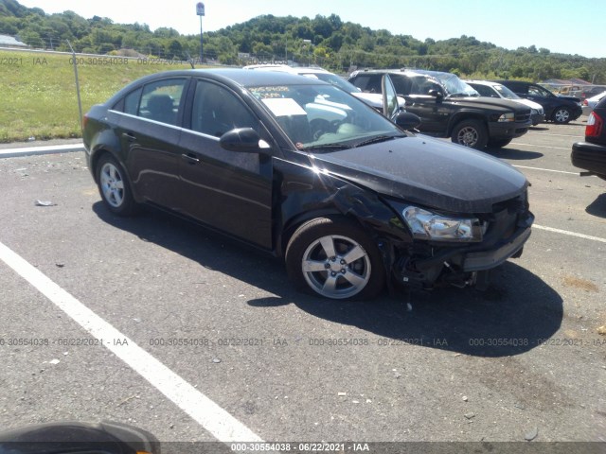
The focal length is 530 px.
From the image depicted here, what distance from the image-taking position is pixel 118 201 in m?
5.75

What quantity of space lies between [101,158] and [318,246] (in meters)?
3.10

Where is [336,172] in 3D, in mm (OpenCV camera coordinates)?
(244, -395, 3877)

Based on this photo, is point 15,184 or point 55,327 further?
point 15,184

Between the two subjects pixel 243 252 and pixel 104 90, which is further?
pixel 104 90

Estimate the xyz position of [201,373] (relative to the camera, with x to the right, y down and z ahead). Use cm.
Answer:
(-59, 85, 311)

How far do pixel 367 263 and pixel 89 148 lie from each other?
3790 millimetres

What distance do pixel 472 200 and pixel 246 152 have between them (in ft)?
5.71

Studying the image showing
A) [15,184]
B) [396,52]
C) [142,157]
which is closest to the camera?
[142,157]

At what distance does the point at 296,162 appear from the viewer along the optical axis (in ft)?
13.3

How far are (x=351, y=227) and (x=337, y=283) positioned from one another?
1.61ft

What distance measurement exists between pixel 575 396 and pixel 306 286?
75.2 inches

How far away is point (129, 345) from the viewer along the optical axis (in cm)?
337

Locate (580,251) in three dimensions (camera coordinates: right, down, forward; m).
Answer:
(2.76, 0.24, 5.30)

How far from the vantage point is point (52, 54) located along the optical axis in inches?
1304

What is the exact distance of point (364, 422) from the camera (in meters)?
2.71

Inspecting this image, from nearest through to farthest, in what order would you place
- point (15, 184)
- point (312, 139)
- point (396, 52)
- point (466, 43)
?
point (312, 139) → point (15, 184) → point (396, 52) → point (466, 43)

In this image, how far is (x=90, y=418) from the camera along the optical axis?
2660 mm

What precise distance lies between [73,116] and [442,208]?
12411 mm

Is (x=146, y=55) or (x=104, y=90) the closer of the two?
(x=104, y=90)

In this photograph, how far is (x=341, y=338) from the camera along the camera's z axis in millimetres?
3516

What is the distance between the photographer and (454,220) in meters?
3.58

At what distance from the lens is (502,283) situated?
442cm
